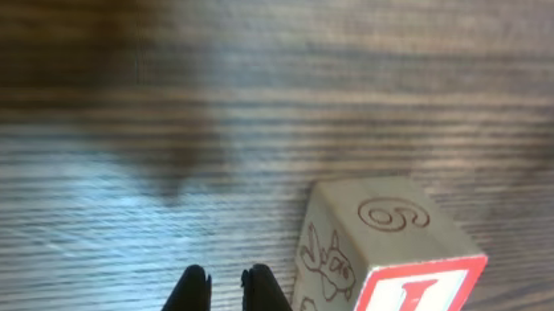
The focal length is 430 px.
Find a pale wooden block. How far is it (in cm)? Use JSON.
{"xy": [388, 260], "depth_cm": 9.0}
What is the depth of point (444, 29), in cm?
9.7
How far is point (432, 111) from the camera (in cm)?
10.9
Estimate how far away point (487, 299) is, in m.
0.162
